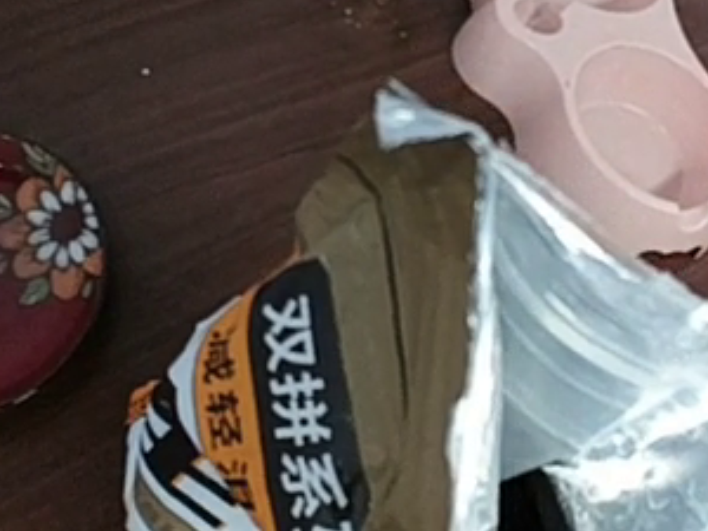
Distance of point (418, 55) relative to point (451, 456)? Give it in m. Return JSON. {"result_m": 0.456}
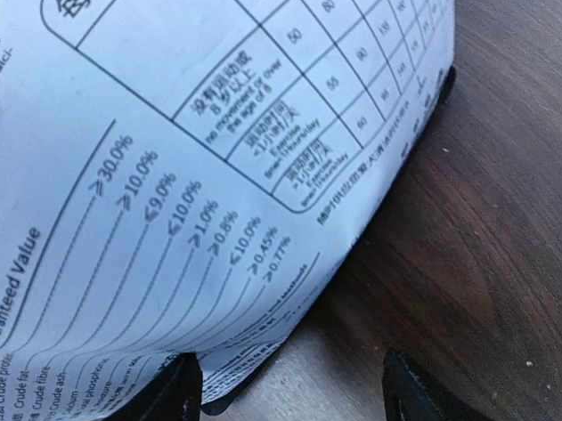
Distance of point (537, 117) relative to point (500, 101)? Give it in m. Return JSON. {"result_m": 0.027}
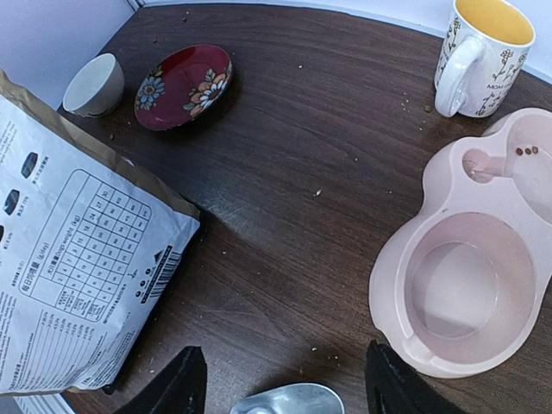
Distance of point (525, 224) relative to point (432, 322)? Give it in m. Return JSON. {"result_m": 0.120}
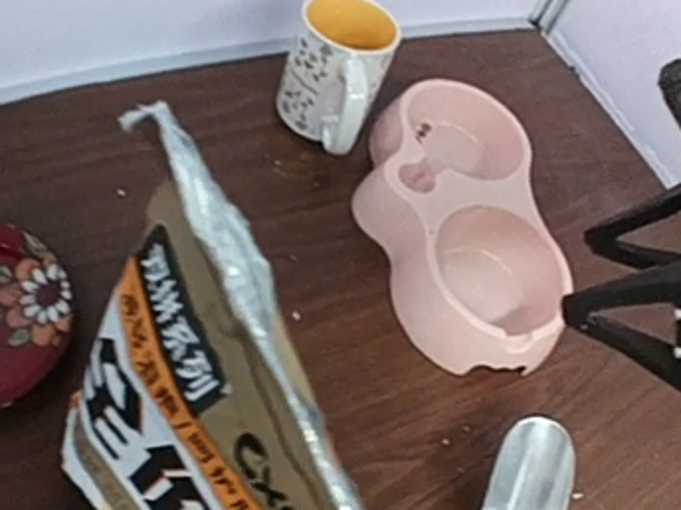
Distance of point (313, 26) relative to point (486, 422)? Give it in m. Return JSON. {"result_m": 0.369}
